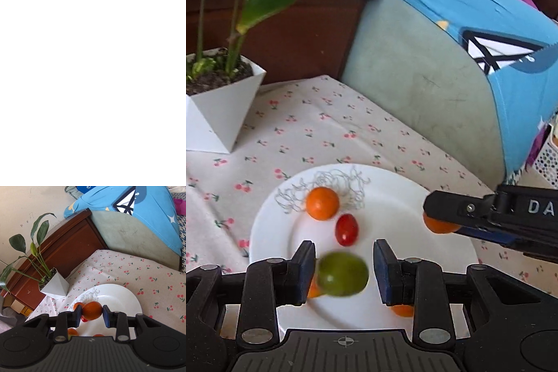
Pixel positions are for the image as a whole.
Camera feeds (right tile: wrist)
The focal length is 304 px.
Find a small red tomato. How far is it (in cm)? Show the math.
Position in the image: (347, 229)
Edge pixels: (334, 230), (359, 230)
Size in pixels = 359 − 334 = 25 px
Real size ≈ 2.1 cm
Depth = focal length × real size ÷ size in pixels = 304 × 2.1 ÷ 25 = 25.5 cm
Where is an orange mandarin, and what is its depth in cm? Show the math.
Position in the image: (322, 203)
Edge pixels: (308, 193), (335, 214)
Size in pixels = √((335 − 308)² + (214 − 193)²) = 34 px
Real size ≈ 3.0 cm
Depth = focal length × real size ÷ size in pixels = 304 × 3.0 ÷ 34 = 26.8 cm
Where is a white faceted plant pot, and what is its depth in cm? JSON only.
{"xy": [210, 109], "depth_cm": 24.7}
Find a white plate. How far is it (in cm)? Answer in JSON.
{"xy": [387, 195], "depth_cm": 30.6}
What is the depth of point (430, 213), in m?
0.19
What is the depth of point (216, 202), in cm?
25.1
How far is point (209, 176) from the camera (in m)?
0.27
